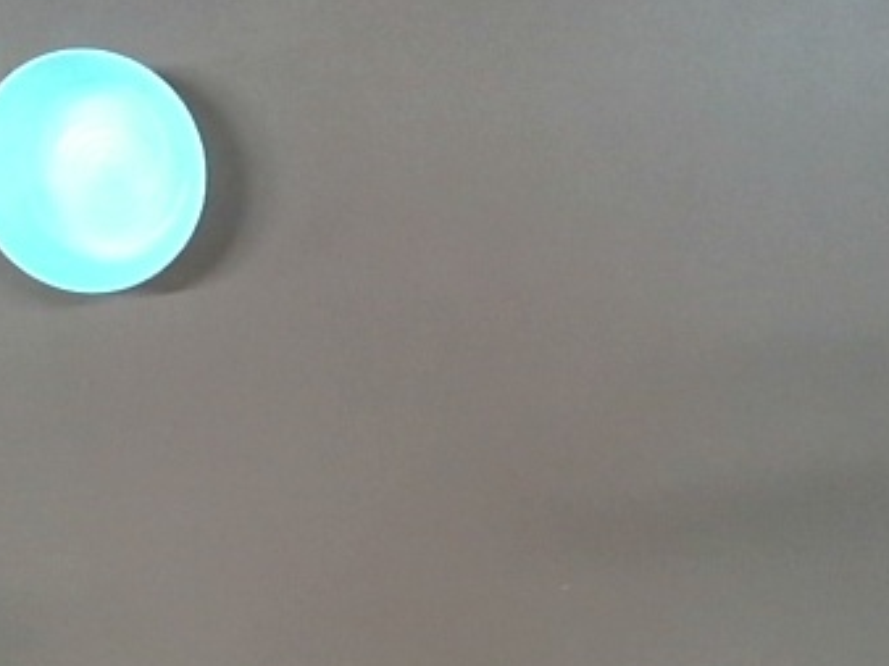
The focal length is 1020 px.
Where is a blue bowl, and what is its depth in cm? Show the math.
Pixel: (85, 140)
Edge pixels: (86, 51), (86, 290)
Size in pixels = 290 - 51 = 239 px
Physical size ≈ 12.2 cm
Depth = focal length · physical size / size in pixels = 1020 · 12.2 / 239 = 52.1 cm
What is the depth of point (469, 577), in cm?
60.0
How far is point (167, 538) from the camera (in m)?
0.599
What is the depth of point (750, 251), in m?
0.553
